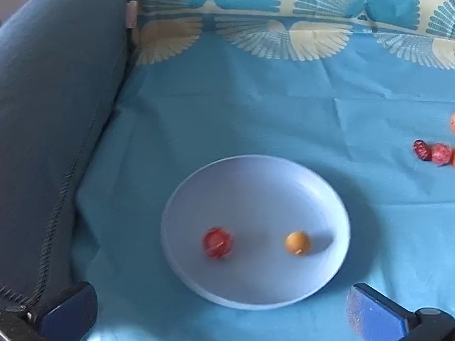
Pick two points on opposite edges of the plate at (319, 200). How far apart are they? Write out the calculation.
True size ≈ 19.6 cm
Edge pixels: (160, 232), (350, 232)
Apparent size = 350 − 160 = 190 px
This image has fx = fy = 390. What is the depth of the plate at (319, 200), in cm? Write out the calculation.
Distance from the camera = focal length × true size / apparent size = 390 × 19.6 / 190 = 40.2 cm
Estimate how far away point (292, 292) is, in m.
0.354
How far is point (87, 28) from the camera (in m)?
0.516
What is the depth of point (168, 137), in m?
0.517
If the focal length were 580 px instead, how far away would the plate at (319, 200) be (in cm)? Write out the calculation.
Distance from the camera = focal length × true size / apparent size = 580 × 19.6 / 190 = 59.8 cm
